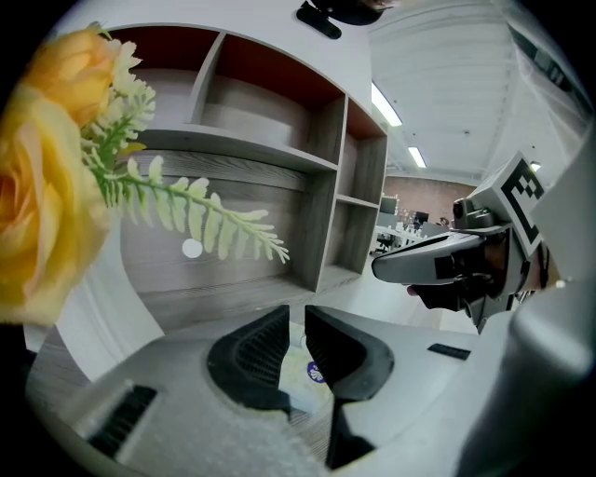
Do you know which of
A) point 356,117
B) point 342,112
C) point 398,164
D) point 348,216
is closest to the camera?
point 342,112

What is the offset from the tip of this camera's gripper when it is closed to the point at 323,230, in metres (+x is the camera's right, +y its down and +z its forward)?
(0.054, -0.072, 0.238)

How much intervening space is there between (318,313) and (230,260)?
1.045 ft

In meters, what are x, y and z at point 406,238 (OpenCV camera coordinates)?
(1.705, 0.012, 1.917)

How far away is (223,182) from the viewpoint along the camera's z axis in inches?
11.25

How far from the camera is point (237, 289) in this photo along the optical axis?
349 mm

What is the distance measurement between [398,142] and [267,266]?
4089 mm

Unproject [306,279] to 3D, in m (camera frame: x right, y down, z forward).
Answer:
(0.024, 0.126, 0.413)

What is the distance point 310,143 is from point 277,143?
8.47 inches

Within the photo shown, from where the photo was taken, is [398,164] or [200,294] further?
[398,164]

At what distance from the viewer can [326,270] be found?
0.527m

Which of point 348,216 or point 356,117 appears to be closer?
point 356,117

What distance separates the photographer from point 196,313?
0.243 meters

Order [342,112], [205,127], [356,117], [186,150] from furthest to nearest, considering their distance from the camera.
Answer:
[356,117], [342,112], [186,150], [205,127]

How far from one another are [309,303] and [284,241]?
19.5 cm

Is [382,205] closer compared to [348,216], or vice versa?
[348,216]

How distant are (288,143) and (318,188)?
0.155 meters

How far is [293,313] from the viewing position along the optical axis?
11.95 inches

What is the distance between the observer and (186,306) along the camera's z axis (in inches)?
9.85

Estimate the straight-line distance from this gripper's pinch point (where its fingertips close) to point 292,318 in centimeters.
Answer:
22.1

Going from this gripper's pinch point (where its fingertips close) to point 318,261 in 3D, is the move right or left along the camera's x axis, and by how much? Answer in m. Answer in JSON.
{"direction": "right", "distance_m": 0.045}

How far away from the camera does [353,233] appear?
550 millimetres

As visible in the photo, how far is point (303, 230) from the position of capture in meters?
0.418

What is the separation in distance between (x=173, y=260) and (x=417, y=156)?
410.2cm

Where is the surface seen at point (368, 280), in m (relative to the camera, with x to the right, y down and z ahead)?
(0.261, 0.161, 0.486)

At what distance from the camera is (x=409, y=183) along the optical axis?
12.871 ft

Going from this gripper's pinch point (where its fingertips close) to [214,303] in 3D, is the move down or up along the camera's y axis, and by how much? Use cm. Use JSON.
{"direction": "down", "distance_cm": 9.9}
